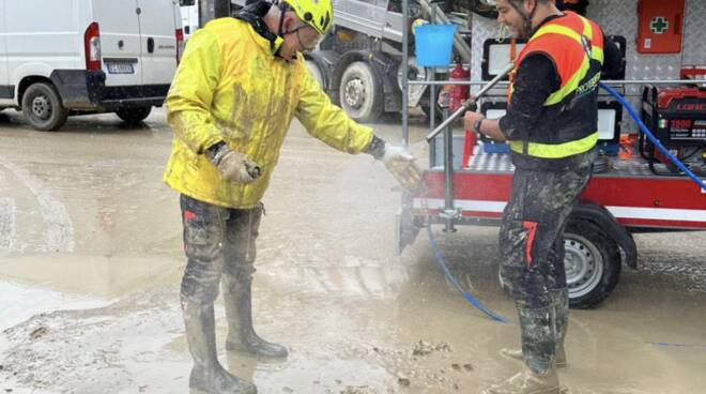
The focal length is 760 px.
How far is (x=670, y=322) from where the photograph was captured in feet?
14.9

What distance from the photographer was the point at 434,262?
5.62 metres

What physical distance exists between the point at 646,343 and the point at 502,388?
1127 millimetres

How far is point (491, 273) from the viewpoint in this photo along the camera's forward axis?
5.41 meters

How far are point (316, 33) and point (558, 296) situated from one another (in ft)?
5.67

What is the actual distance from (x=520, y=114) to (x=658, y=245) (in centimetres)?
341

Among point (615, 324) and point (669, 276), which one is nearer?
point (615, 324)

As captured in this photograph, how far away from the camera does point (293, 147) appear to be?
404 inches

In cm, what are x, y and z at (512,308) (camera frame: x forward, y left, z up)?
(475, -100, -70)

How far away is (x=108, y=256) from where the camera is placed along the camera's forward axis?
571 centimetres

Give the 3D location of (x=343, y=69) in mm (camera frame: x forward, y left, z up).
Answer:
(12664, 151, 2129)

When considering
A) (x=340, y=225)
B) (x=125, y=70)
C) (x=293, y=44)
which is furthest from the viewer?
(x=125, y=70)

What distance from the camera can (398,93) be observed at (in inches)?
480

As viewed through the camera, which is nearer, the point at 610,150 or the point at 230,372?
the point at 230,372

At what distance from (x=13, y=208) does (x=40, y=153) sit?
3018mm

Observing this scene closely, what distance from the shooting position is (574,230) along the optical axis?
4508 mm

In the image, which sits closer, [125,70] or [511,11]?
[511,11]

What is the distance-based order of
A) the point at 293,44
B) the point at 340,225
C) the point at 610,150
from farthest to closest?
1. the point at 340,225
2. the point at 610,150
3. the point at 293,44

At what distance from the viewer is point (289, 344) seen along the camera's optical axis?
13.7 feet

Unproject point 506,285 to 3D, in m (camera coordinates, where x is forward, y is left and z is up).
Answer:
(3.63, -0.73, -0.42)

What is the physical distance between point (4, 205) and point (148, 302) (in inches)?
126

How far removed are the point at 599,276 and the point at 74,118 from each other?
37.2 ft

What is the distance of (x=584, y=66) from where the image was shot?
330 cm
